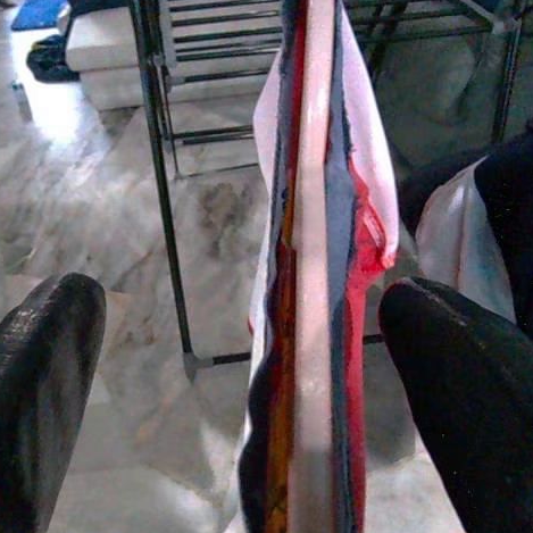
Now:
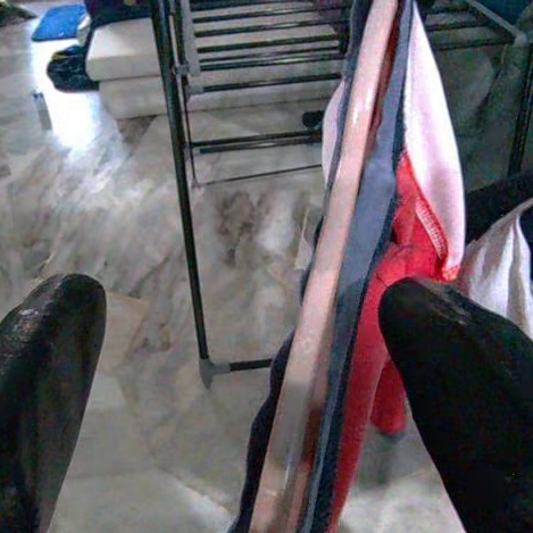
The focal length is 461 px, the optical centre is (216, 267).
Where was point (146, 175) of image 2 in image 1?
[128, 168]
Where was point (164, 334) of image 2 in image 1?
[147, 329]
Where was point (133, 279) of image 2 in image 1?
[116, 273]
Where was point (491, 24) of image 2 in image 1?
[469, 12]
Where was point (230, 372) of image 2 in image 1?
[213, 365]
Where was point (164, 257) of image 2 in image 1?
[147, 251]
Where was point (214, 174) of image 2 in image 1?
[197, 166]
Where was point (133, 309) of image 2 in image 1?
[117, 304]
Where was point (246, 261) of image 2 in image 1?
[229, 254]
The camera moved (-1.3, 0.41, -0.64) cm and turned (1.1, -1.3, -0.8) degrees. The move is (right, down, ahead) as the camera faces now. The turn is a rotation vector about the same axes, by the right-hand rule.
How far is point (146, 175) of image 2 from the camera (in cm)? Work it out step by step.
Same point in image 1: (128, 168)
Lens distortion: small
With the camera's turn undone = (128, 168) rotated by (-1.1, 1.3, 0.8) degrees = (140, 176)
Parallax in x = 140 − 146 = -6 px, too small to triangulate
Depth ≈ 124.1 cm
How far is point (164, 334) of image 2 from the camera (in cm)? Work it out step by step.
Same point in image 1: (147, 329)
Lens distortion: small
With the camera's turn undone = (147, 329) rotated by (-1.1, 1.3, 0.8) degrees = (157, 337)
Parallax in x = 157 − 164 = -7 px, too small to triangulate
Depth ≈ 91.0 cm
